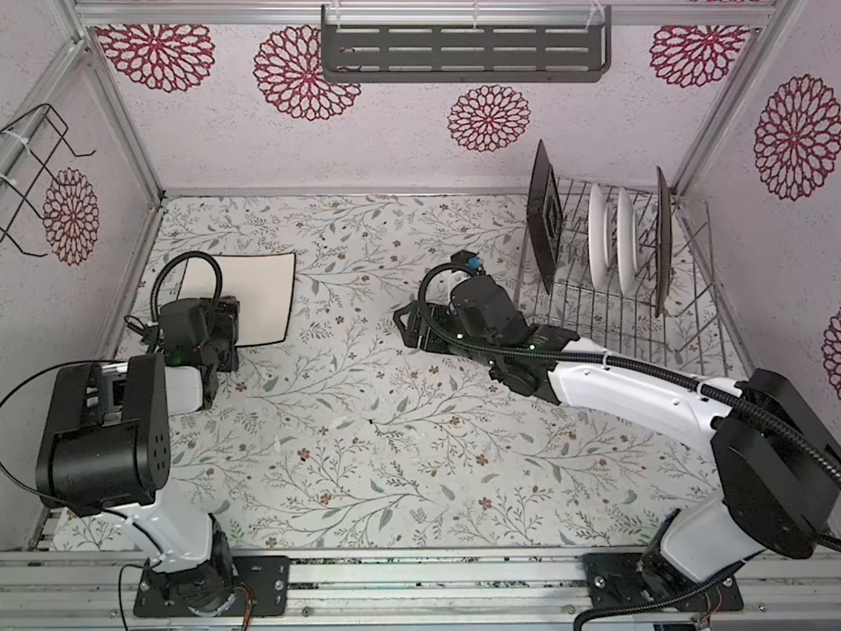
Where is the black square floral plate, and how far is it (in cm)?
(544, 212), 92.9 cm
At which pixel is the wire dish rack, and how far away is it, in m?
(639, 272), 1.013 m
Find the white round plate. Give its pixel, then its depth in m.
(599, 216), 0.982 m
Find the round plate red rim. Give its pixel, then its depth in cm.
(627, 219), 98.2 cm
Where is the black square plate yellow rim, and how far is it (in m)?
(665, 212), 0.931 m
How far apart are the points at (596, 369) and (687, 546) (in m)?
0.24
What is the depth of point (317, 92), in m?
1.09
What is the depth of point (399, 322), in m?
0.82
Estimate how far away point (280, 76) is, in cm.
106.0
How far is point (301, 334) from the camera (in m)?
1.01
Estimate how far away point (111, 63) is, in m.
1.02
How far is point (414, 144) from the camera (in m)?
1.20
